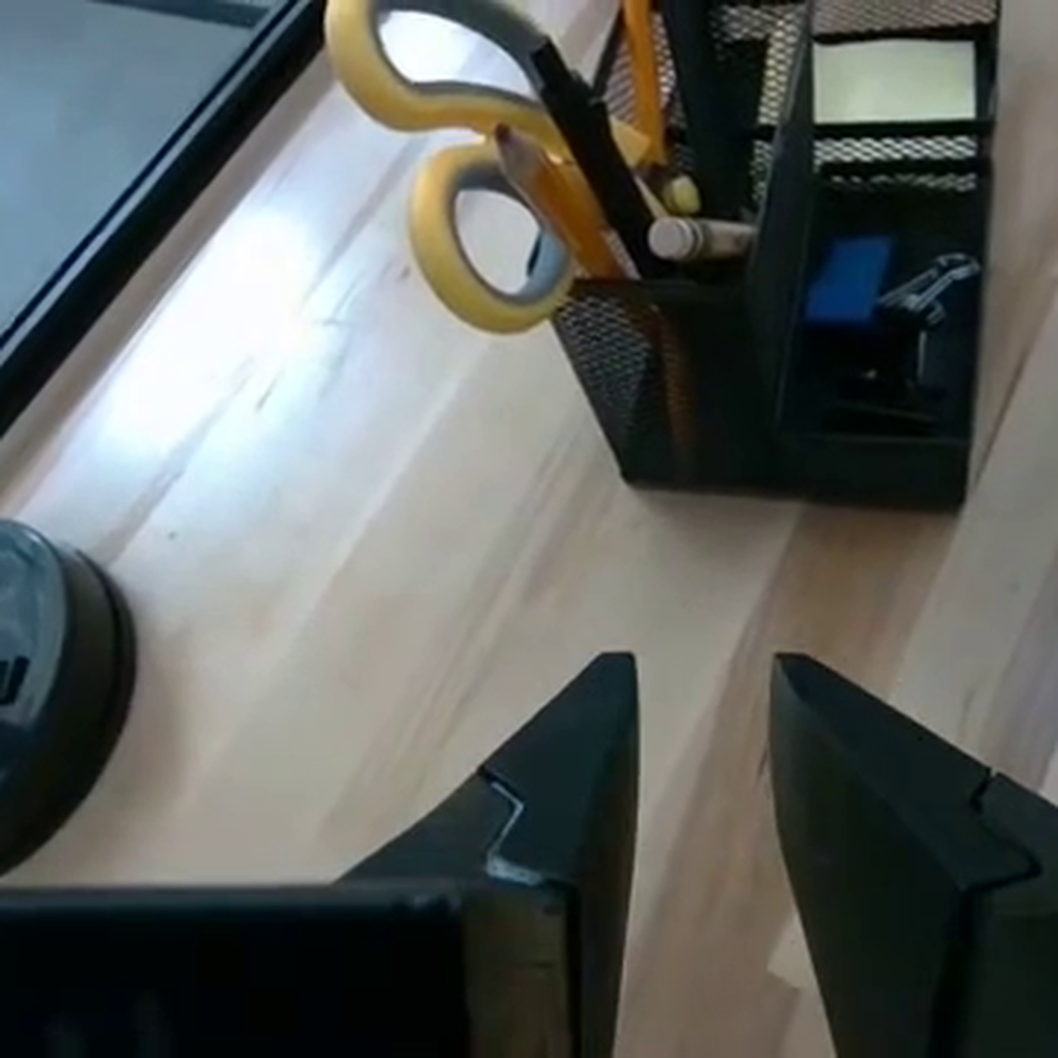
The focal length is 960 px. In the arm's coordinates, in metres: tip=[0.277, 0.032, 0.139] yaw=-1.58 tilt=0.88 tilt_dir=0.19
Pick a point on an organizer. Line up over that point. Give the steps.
Organizer: pixel (721, 383)
Where the gripper would land: (819, 902)
Gap right in the image: about -0.009 m
Gap up in the image: about 0.120 m
Image right, in the arm's axes = (cos(yaw), sin(yaw)) = (cos(-1.58), sin(-1.58)) = (-0.009, -1.000)
Image up, in the arm's axes = (-sin(yaw), cos(yaw)) = (1.000, -0.009)
Move = gap right * image right + gap up * image up = -0.009 * (-0.009, -1.000) + 0.120 * (1.000, -0.009) = (0.120, 0.008) m
Target = tip + move = (0.277, 0.032) + (0.120, 0.008) = (0.397, 0.040) m
Distance to move = sqrt(0.120^2 + 0.008^2) = 0.120 m
Already lined up (within 0.02 m)? 0.120 >= 0.02, so no
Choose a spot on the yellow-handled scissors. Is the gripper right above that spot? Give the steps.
Yellow-handled scissors: pixel (439, 104)
Where the gripper would land: (819, 902)
Gap right in the image: about -0.048 m
Gap up in the image: about 0.123 m
Image right, in the arm's axes = (cos(yaw), sin(yaw)) = (cos(-1.58), sin(-1.58)) = (-0.009, -1.000)
Image up, in the arm's axes = (-sin(yaw), cos(yaw)) = (1.000, -0.009)
Move = gap right * image right + gap up * image up = -0.048 * (-0.009, -1.000) + 0.123 * (1.000, -0.009) = (0.123, 0.047) m
Target = tip + move = (0.277, 0.032) + (0.123, 0.047) = (0.400, 0.079) m
Distance to move = sqrt(0.123^2 + 0.047^2) = 0.132 m
Lined up (within 0.02 m)? 0.132 >= 0.02, so no
